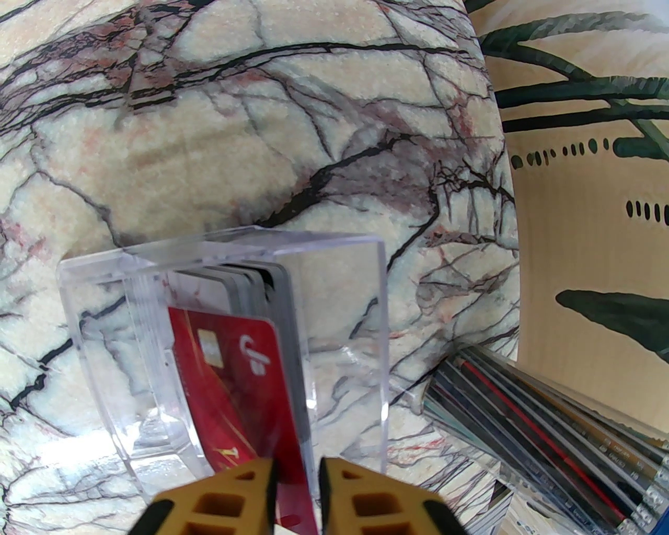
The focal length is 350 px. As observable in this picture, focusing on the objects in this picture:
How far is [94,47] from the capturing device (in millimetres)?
111

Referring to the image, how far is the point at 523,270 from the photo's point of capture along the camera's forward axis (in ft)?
0.92

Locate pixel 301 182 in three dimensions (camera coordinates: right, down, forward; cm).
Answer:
(0.0, -4.0, 15.8)

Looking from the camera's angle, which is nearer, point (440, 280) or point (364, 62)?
point (364, 62)

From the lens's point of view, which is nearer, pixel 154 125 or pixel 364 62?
pixel 154 125

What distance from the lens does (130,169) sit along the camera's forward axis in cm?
13.1

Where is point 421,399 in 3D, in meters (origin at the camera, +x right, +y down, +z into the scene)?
(0.078, 0.085, 0.210)

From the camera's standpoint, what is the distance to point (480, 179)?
0.648 feet

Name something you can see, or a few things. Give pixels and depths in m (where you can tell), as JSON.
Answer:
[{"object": "red card", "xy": [235, 376], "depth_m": 0.090}, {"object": "credit cards", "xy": [285, 313], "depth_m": 0.083}, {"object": "clear case", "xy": [345, 292]}]

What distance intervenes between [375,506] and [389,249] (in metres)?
0.13

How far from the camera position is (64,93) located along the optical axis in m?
0.11

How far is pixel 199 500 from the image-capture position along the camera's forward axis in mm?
62

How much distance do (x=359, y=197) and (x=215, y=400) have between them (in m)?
0.12

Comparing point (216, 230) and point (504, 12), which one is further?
point (504, 12)

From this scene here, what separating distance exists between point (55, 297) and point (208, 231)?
0.256 ft

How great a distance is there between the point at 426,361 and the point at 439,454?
0.322 feet

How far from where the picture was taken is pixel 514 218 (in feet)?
0.71

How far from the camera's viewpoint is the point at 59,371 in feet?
0.43
